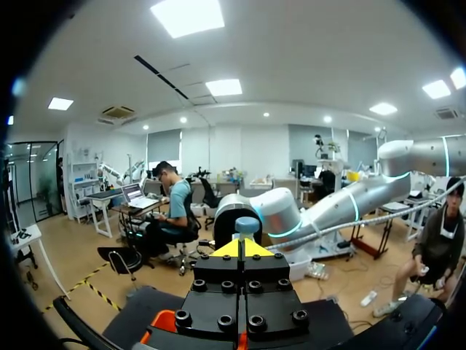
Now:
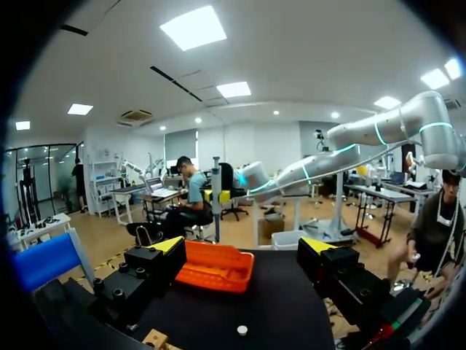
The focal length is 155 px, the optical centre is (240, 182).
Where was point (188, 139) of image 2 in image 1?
[172, 140]
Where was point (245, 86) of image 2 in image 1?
[236, 84]
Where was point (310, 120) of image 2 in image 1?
[301, 124]
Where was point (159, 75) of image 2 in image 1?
[143, 66]
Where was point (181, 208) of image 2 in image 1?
[162, 222]
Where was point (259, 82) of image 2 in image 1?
[252, 80]
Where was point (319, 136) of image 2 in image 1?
[318, 142]
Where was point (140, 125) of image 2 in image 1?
[122, 123]
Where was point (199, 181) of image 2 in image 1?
[182, 192]
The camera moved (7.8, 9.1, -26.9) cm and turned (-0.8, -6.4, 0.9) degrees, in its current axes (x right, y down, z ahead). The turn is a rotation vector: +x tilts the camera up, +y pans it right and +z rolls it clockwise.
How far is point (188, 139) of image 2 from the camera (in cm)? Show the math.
Match in image 1: (172, 140)
Lens distortion: too large to triangulate
Depth ≈ 551.6 cm
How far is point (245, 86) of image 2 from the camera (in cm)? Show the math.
Match in image 1: (236, 84)
Lens distortion: too large to triangulate
Depth ≈ 253.6 cm
